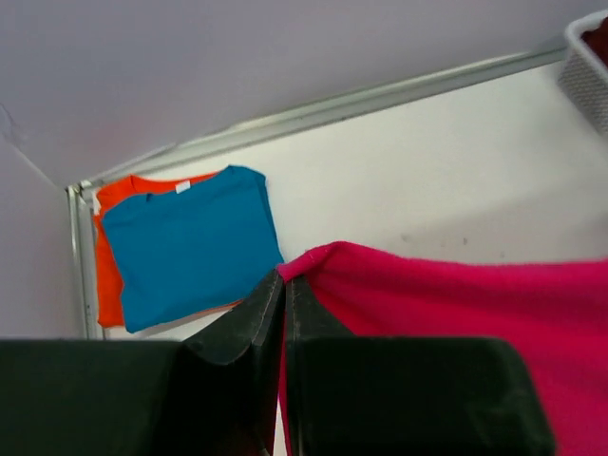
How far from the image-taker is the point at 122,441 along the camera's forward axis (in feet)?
0.10

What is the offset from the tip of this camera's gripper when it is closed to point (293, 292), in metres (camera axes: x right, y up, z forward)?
(0.003, -0.001, -0.036)

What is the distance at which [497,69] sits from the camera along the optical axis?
2.488 ft

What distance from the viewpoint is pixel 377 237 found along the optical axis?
1.984ft

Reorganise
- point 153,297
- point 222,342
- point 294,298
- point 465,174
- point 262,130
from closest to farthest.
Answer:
point 222,342
point 294,298
point 153,297
point 465,174
point 262,130

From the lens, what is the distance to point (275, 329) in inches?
3.38

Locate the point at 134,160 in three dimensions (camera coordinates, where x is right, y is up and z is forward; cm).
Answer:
(-30.4, 13.5, 67.8)

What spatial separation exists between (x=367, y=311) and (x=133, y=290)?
0.46 m

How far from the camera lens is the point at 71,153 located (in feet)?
2.02

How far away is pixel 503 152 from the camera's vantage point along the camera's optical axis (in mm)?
668

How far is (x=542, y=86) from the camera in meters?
0.73

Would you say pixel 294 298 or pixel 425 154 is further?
pixel 425 154

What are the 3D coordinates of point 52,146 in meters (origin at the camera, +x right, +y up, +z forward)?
(-0.398, 0.140, 0.591)

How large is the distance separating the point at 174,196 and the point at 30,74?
239mm

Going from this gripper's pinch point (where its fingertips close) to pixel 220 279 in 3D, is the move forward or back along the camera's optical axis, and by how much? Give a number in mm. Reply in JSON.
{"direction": "forward", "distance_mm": 380}

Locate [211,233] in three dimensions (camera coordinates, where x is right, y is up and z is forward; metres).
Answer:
(-0.133, 0.001, 0.559)

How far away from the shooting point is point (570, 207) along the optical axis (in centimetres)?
62.0

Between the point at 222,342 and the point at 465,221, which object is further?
the point at 465,221

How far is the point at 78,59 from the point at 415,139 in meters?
0.55

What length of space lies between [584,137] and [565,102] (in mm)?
86

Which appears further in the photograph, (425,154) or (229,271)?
(425,154)

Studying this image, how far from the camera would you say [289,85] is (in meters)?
0.66

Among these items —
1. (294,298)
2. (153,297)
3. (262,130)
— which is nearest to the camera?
(294,298)

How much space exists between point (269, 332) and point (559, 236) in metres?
0.67

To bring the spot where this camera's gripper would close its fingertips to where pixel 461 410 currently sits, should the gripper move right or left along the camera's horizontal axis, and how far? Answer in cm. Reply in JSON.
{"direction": "right", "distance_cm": 1.9}

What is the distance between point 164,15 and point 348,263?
478 millimetres

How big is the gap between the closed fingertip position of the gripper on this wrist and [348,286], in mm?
27
